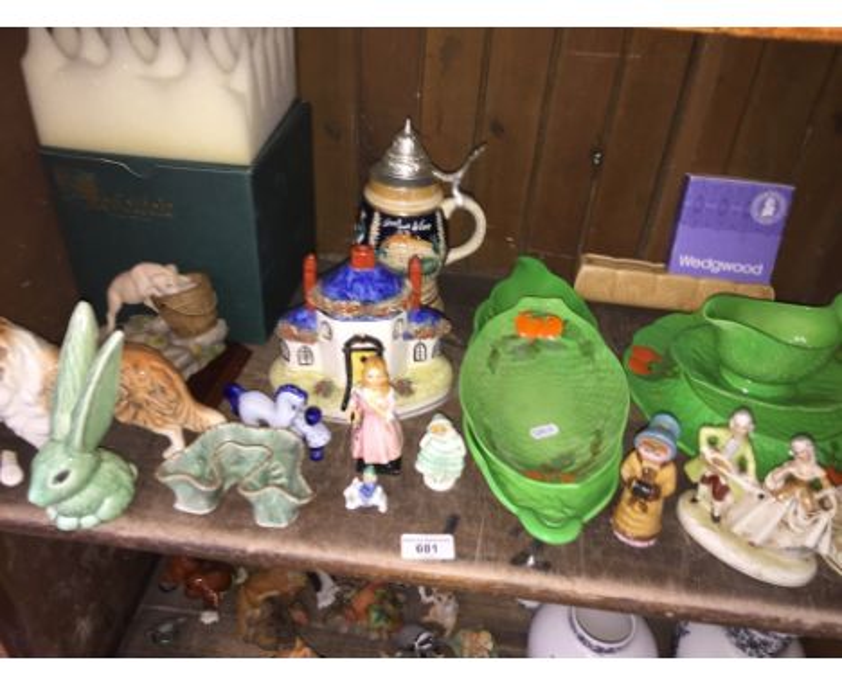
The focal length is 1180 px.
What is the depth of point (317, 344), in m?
1.097
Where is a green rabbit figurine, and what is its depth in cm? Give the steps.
Position in the image: (81, 432)
Edge pixels: (78, 527), (89, 306)
Apparent size = sqrt((89 - 78)**2 + (527 - 306)**2) = 221 px
True size ~ 17.7 cm
Depth = focal length * true size / apparent size = 1180 * 17.7 / 221 = 94.5 cm
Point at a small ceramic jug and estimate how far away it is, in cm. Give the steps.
Position in the image: (416, 213)
Edge pixels: (407, 119), (436, 306)
Apparent size = sqrt((436 - 407)**2 + (306 - 119)**2) = 189 px
True size ~ 18.0 cm
Depth = focal length * true size / apparent size = 1180 * 18.0 / 189 = 112.4 cm
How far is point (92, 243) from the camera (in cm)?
113.6
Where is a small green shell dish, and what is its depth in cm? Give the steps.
Position in the image: (241, 470)
Edge pixels: (159, 468), (303, 477)
Apparent size = sqrt((303 - 159)**2 + (477 - 468)**2) = 144 px
True size ~ 12.0 cm
Depth = focal length * true size / apparent size = 1180 * 12.0 / 144 = 98.3 cm
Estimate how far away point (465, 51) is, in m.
1.161
